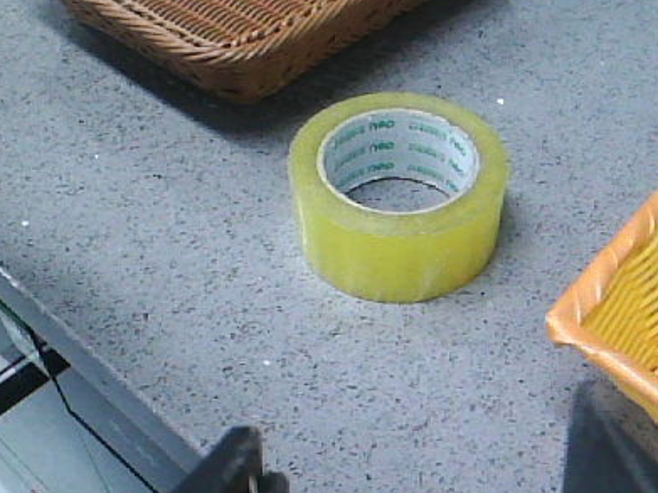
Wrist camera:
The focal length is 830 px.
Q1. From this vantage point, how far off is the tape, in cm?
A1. 39.1cm.

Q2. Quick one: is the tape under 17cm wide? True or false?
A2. True.

